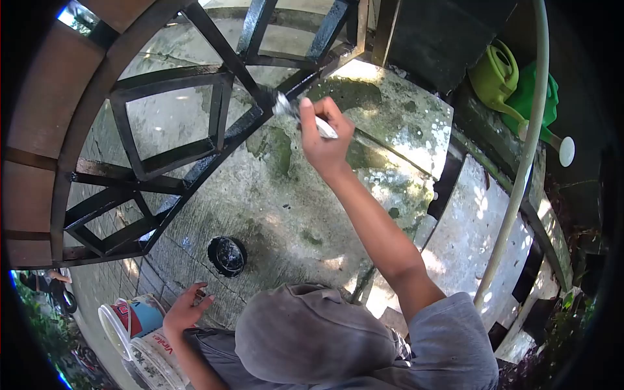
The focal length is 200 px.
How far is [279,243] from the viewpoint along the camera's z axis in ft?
1.929

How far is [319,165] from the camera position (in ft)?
0.927

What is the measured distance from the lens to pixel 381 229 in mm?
290

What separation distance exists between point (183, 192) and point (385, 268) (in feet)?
1.518

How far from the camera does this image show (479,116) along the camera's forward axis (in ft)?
1.413

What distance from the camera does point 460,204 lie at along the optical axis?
53.4 cm

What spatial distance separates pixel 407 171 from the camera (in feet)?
1.504

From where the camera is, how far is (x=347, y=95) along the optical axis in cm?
47.7

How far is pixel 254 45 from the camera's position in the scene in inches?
8.89

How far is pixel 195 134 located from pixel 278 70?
1.269ft

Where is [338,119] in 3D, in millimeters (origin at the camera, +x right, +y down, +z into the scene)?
(36, -94, 237)

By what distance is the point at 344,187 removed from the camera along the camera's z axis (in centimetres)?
30.0

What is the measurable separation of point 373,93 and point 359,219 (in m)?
0.354

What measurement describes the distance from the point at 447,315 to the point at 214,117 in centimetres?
46.6

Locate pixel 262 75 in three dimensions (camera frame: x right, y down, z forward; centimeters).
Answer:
(-14.5, -36.6, 52.3)

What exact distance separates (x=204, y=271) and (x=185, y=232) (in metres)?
0.176

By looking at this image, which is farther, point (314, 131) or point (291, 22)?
point (291, 22)

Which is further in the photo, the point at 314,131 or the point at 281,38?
the point at 281,38

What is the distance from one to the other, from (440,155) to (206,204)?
76.0 centimetres

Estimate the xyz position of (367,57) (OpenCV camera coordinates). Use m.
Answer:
(0.165, -0.386, 0.449)
